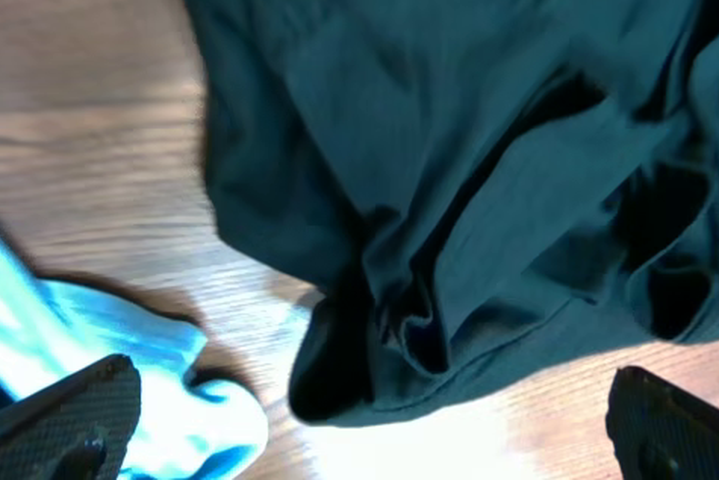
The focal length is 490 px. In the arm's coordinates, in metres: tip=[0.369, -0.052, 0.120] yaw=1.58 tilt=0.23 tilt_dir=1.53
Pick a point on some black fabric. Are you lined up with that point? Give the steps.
Black fabric: pixel (535, 124)
Where the gripper would land: (309, 166)
Gap right in the picture ≈ 0.085 m
Gap up in the picture ≈ 0.017 m
Picture right, in the arm's axes = (cos(yaw), sin(yaw)) = (cos(1.58), sin(1.58)) = (-0.009, 1.000)
Picture up, in the arm's axes = (-sin(yaw), cos(yaw)) = (-1.000, -0.009)
Move = gap right × picture right + gap up × picture up = 0.085 × (-0.009, 1.000) + 0.017 × (-1.000, -0.009) = (-0.018, 0.085) m
Target = tip + move = (0.369, -0.052) + (-0.018, 0.085) = (0.351, 0.033) m
Distance to move = √((-0.018)² + 0.085²) = 0.087 m
Lined up (within 0.02 m)? 0.087 ≥ 0.02, so no
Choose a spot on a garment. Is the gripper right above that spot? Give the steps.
Garment: pixel (34, 326)
Where the gripper would land: (309, 166)
Gap right in the picture ≈ -0.118 m
Gap up in the picture ≈ -0.062 m
Picture right, in the arm's axes = (cos(yaw), sin(yaw)) = (cos(1.58), sin(1.58)) = (-0.009, 1.000)
Picture up, in the arm's axes = (-sin(yaw), cos(yaw)) = (-1.000, -0.009)
Move = gap right × picture right + gap up × picture up = -0.118 × (-0.009, 1.000) + (-0.062) × (-1.000, -0.009) = (0.063, -0.117) m
Target = tip + move = (0.369, -0.052) + (0.063, -0.117) = (0.432, -0.169) m
Distance to move = √(0.063² + (-0.117)²) = 0.133 m
Lined up (within 0.02 m)? 0.133 ≥ 0.02, so no
